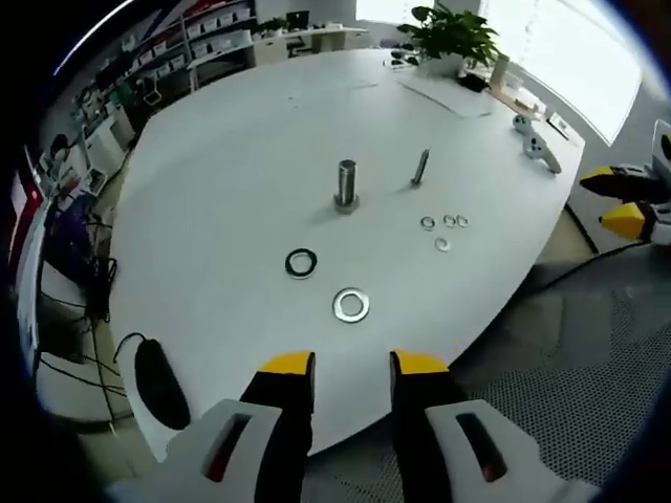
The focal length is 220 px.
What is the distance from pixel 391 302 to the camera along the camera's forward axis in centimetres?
21.9

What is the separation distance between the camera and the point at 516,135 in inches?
17.10

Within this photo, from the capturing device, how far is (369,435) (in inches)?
6.48

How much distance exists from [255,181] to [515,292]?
39.4 cm

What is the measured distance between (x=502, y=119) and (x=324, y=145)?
59.2cm

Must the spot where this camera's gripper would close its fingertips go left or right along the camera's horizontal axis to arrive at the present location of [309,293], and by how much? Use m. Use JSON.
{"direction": "left", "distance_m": 0.037}

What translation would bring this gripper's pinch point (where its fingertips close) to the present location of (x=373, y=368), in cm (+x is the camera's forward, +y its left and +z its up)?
(6.5, -2.6, -5.6)

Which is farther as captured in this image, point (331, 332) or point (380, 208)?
point (380, 208)

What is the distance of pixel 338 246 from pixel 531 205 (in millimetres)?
359

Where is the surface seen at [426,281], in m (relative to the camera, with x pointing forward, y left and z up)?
(0.230, -0.084, -0.029)

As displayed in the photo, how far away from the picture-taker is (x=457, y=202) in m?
0.285

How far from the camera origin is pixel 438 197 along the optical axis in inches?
11.32

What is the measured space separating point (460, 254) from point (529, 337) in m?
0.148

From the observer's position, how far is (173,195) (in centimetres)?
28.5

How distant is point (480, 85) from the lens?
55.7cm

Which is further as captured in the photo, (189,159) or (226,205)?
(189,159)

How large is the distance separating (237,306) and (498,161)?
0.507 m

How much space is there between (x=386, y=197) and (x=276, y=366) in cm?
24.7

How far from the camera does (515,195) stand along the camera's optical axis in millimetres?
307

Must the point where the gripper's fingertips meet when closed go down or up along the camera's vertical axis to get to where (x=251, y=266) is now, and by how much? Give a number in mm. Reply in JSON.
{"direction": "up", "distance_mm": 37}

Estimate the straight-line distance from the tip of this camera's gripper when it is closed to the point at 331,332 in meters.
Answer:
0.085

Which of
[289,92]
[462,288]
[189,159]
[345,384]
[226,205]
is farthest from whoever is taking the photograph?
[289,92]

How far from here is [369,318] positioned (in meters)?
0.212

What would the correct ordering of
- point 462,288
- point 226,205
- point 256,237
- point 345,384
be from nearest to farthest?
point 345,384 < point 462,288 < point 256,237 < point 226,205

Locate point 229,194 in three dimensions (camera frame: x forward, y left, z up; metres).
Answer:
(0.282, 0.175, 0.088)

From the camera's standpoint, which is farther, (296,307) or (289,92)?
(289,92)

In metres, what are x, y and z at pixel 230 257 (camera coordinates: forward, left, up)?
(0.236, 0.141, -0.003)
